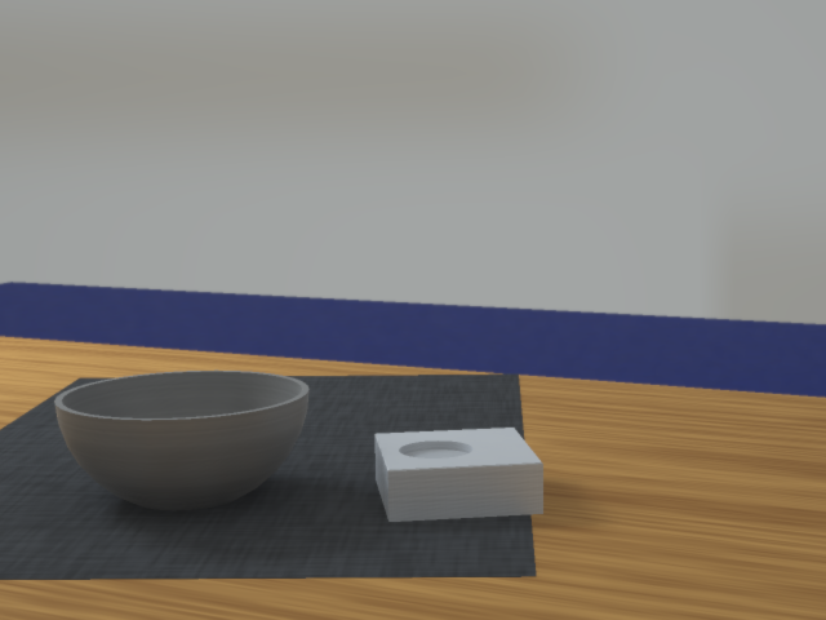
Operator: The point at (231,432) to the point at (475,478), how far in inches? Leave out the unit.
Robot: 4
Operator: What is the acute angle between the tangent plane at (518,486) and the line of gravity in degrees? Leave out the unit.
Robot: 0
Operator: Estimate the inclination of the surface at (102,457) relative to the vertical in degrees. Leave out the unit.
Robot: 22
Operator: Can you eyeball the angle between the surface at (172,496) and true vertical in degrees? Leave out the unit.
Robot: 47
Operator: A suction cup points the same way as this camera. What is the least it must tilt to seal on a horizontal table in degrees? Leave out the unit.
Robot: 82
